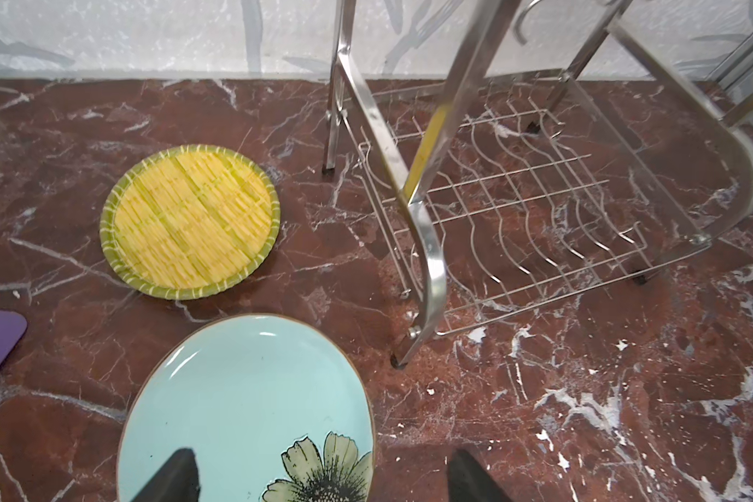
From the tips of the fingers, how far is it to the teal plate @ (254, 395)?
Options: 18cm | 25cm
25cm
Find the left/right offset of the yellow plate @ (192, 215) relative to the tips of the gripper.
Options: 14cm left | 14cm right
14cm left
How far should the end effector advance along its axis to be level with the yellow plate @ (192, 215)?
Options: 32cm | 52cm | 20cm
32cm
